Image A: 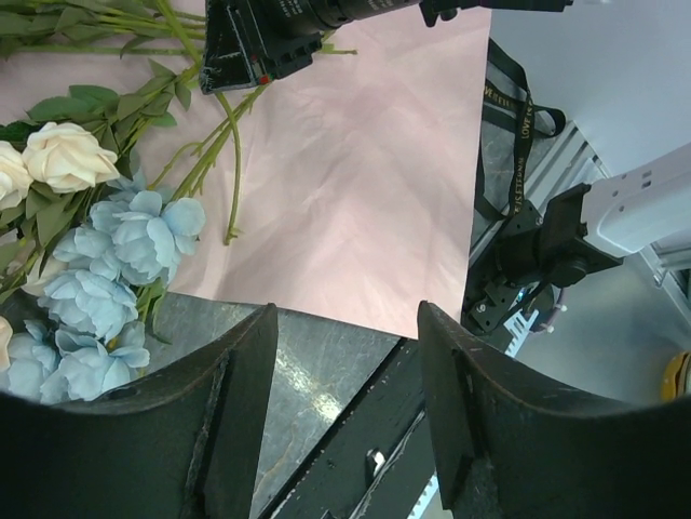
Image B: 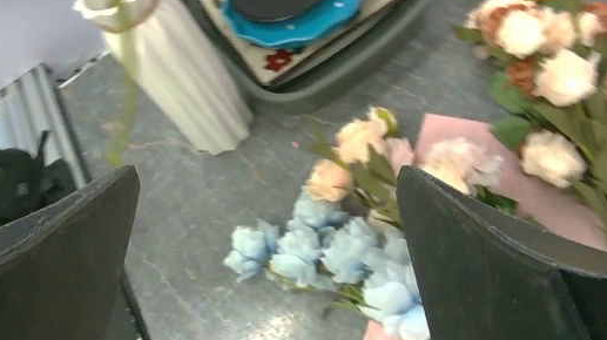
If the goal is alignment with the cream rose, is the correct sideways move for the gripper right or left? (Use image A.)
Left

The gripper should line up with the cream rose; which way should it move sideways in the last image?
Right

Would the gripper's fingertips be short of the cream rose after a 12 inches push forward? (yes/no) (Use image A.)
No

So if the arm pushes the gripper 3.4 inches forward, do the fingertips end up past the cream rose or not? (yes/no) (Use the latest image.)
No

